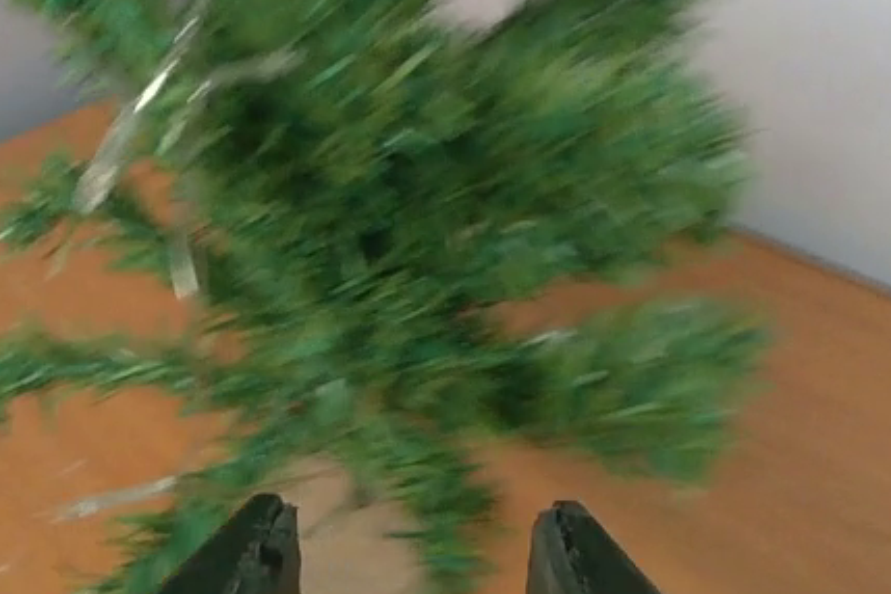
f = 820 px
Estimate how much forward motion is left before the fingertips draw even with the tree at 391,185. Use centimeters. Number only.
13.2
